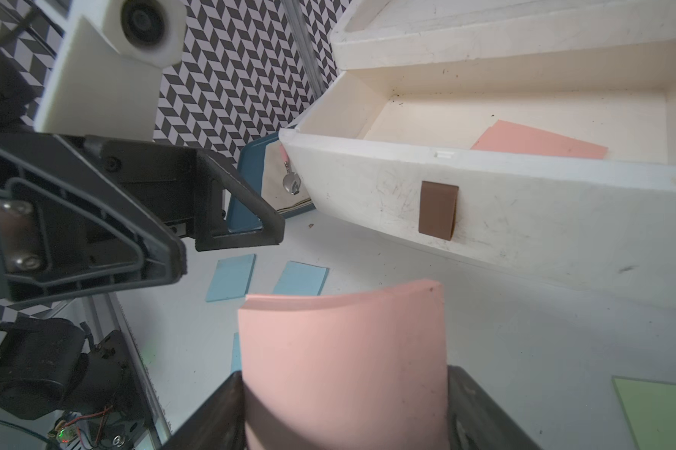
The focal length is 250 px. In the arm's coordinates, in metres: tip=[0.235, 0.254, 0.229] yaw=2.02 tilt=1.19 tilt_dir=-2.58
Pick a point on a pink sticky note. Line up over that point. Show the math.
Pink sticky note: at (507, 137)
Where the gripper would land: (332, 377)
Error right in the picture ≈ 0.128 m
Error up in the picture ≈ 0.156 m
Picture right, in the arm's axes = (cos(yaw), sin(yaw)) = (cos(2.02), sin(2.02)) = (-0.434, 0.901)
Picture up, in the arm's axes = (-sin(yaw), cos(yaw)) = (-0.901, -0.434)
Move = error right × picture right + error up × picture up = 0.128 × (-0.434, 0.901) + 0.156 × (-0.901, -0.434) = (-0.196, 0.048) m
Target = tip + move = (0.235, 0.254) + (-0.196, 0.048) = (0.039, 0.302) m
Length of the move = √((-0.196)² + 0.048²) = 0.202 m
Lined up before the move (within 0.02 m)? 0.202 ≥ 0.02, so no
